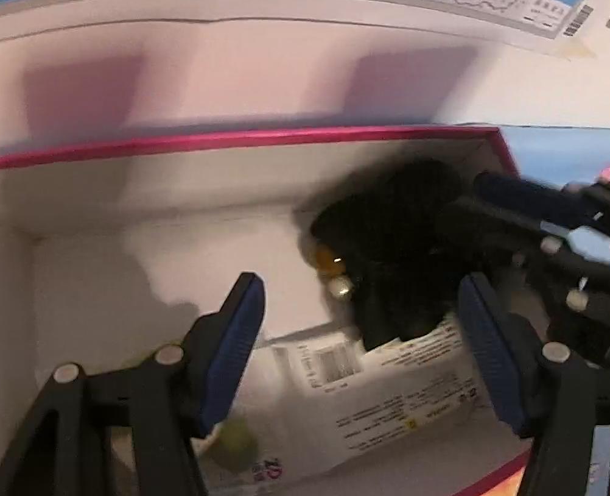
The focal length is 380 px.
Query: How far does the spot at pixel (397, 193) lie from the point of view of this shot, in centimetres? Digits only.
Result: 20.5
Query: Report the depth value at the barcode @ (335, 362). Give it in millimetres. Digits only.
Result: 212
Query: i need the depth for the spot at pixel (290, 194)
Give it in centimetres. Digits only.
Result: 21.1
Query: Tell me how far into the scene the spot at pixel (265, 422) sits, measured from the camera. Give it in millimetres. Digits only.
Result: 194
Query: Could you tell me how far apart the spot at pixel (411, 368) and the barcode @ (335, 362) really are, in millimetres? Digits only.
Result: 49
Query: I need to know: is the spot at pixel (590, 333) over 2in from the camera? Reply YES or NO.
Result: YES
